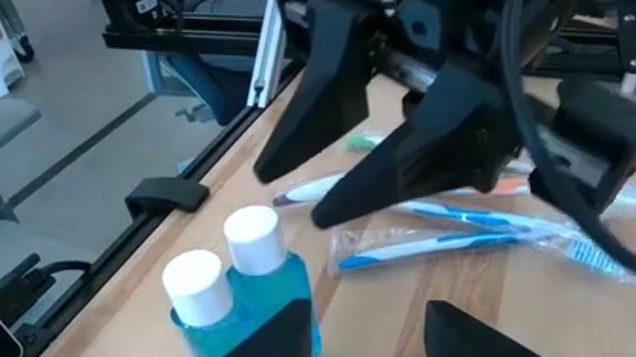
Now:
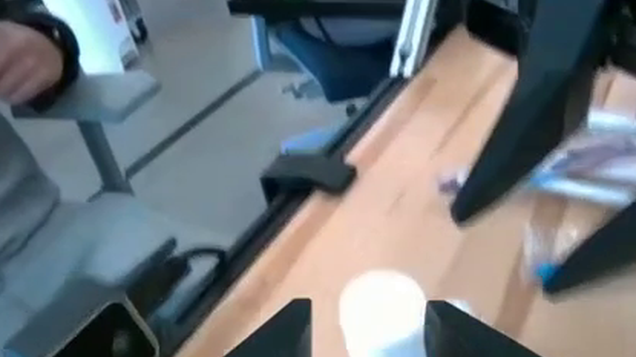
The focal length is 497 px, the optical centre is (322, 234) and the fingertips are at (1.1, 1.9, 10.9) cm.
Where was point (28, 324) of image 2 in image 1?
out of view
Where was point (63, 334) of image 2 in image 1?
out of view
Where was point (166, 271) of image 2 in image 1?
[27, 282]
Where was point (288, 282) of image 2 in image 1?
[142, 289]
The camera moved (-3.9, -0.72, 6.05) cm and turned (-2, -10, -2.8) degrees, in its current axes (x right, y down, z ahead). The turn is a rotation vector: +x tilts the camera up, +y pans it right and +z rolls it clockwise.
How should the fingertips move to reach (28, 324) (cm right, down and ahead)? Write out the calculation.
Same point in image 1: out of view, so can't triangulate
Depth by eye: about 19.6 cm
Right of the camera = (x - centre x) * depth / focal length = (28 - 322) * 19.6 / 497 = -11.6 cm
Down from the camera = (y - centre y) * depth / focal length = (324 - 234) * 19.6 / 497 = 3.5 cm
From the fingertips = (right, down, depth) - fingertips = (-11.6, 3.5, 19.6) - (1.1, 1.9, 10.9) = (-12.7, 1.6, 8.7) cm
Between the fingers? no
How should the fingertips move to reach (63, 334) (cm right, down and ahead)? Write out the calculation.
Same point in image 1: out of view, so can't triangulate
Depth by eye: about 18.9 cm
Right of the camera = (x - centre x) * depth / focal length = (63 - 322) * 18.9 / 497 = -9.8 cm
Down from the camera = (y - centre y) * depth / focal length = (334 - 234) * 18.9 / 497 = 3.8 cm
From the fingertips = (right, down, depth) - fingertips = (-9.8, 3.8, 18.9) - (1.1, 1.9, 10.9) = (-10.9, 1.9, 8.0) cm
Between the fingers? no
